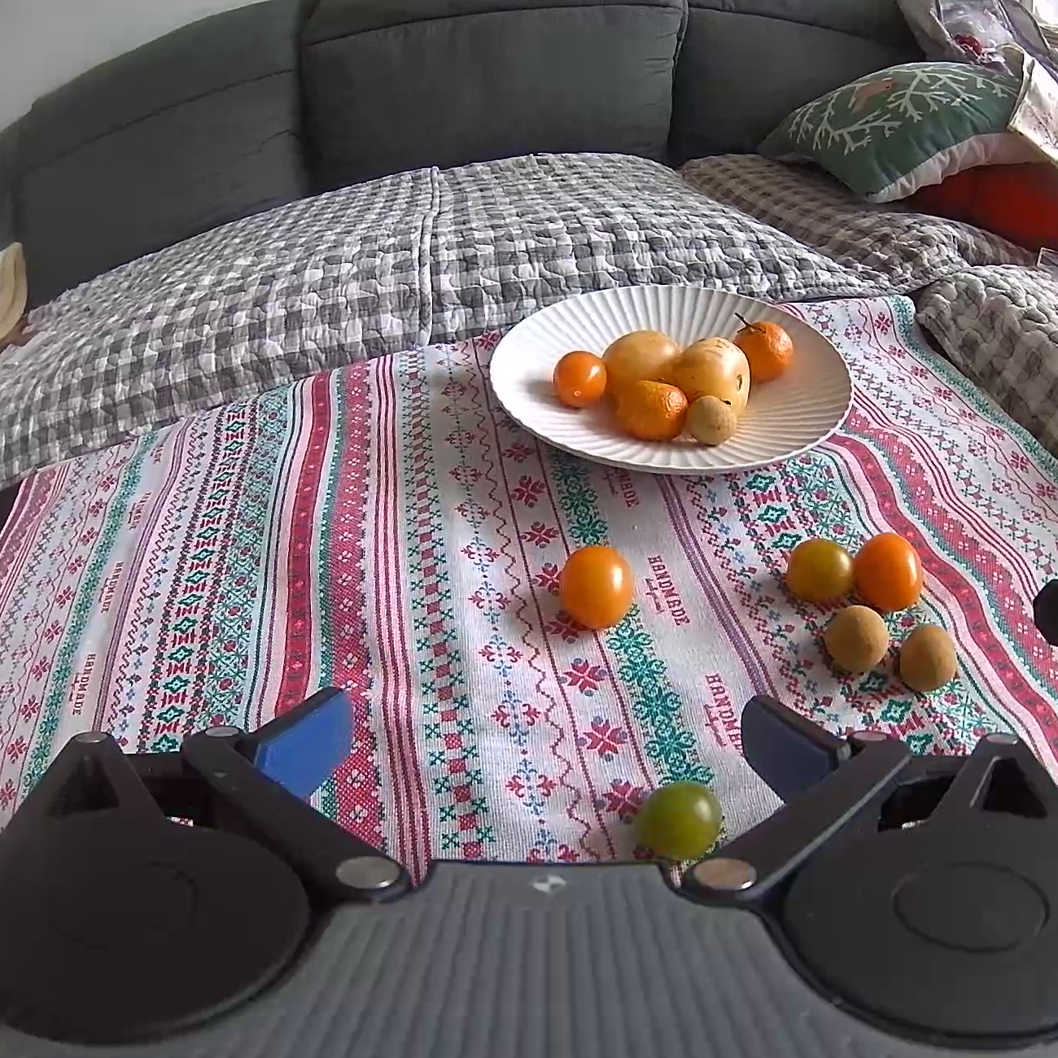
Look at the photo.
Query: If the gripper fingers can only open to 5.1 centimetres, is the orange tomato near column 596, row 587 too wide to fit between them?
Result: no
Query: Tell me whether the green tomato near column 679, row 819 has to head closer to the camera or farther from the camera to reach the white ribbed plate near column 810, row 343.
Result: farther
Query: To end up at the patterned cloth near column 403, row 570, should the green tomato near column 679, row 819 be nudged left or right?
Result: left
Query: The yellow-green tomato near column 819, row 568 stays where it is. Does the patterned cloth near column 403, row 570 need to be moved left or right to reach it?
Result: right
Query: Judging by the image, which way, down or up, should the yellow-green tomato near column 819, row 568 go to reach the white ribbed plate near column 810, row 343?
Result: up
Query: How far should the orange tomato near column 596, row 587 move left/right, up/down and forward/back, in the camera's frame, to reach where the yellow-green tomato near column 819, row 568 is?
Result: right: 10.0 centimetres, up: 0.7 centimetres, back: 0.2 centimetres
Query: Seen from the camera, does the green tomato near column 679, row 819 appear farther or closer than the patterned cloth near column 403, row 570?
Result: closer
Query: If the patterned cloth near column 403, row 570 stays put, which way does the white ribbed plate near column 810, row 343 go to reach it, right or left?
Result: left
